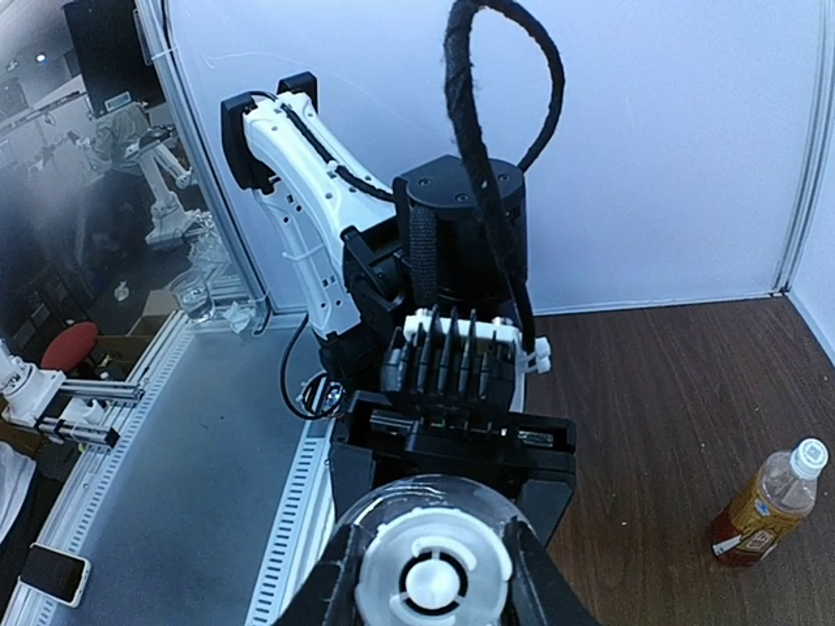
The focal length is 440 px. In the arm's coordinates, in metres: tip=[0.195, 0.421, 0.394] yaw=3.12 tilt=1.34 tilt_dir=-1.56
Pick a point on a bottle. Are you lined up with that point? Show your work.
Bottle: at (773, 505)
Going straight down, the gripper lands at: (430, 547)
Error right in the picture ≈ 0.262 m
Error up in the picture ≈ 0.075 m
Picture right, in the arm's axes = (cos(yaw), sin(yaw)) = (cos(3.12), sin(3.12)) = (-1.000, 0.022)
Picture up, in the arm's axes = (-sin(yaw), cos(yaw)) = (-0.022, -1.000)
Move = error right * picture right + error up * picture up = 0.262 * (-1.000, 0.022) + 0.075 * (-0.022, -1.000) = (-0.264, -0.069) m
New position = tip + move = (0.195, 0.421) + (-0.264, -0.069) = (-0.069, 0.352) m
Length of the move = sqrt((-0.264)^2 + (-0.069)^2) = 0.273 m
Lined up (within 0.02 m)? 0.273 >= 0.02, so no
